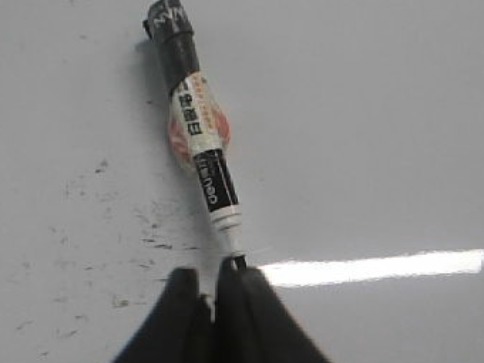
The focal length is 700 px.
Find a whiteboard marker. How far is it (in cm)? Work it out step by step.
Position in the image: (198, 125)
Endpoints: (169, 139), (228, 126)
Apparent size = √((228 - 169)² + (139 - 126)²) = 60 px
Physical size ≈ 2.9 cm
Distance = focal length · physical size / apparent size = 700 · 2.9 / 60 = 33.8 cm
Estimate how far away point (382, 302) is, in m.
0.336
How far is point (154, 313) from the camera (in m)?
0.107
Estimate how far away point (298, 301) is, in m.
0.336
